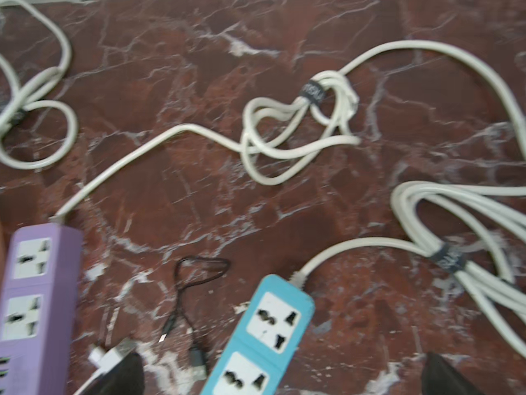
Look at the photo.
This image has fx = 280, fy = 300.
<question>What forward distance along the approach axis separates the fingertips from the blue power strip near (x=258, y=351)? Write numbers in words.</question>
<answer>Three inches</answer>
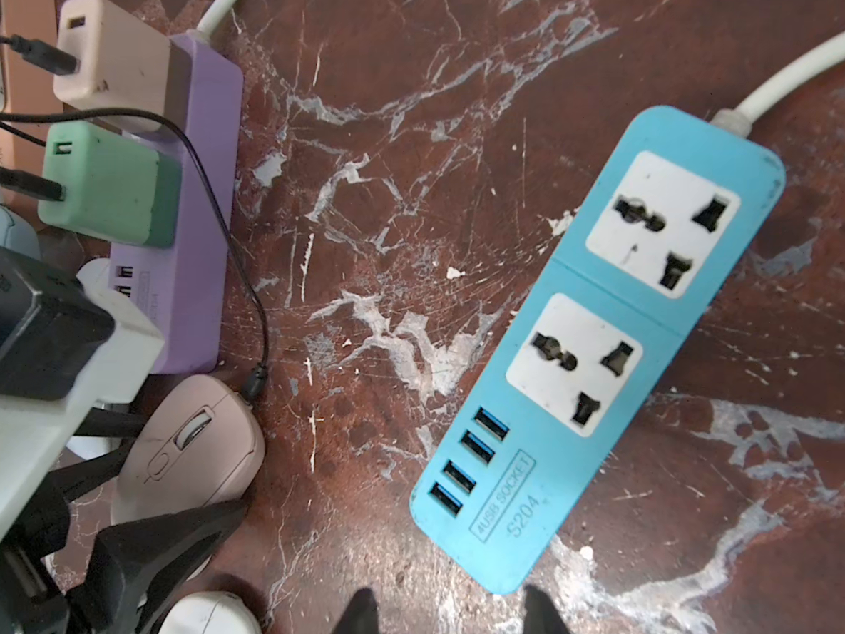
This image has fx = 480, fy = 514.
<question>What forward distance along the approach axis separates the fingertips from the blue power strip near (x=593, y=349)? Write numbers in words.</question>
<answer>Three inches</answer>
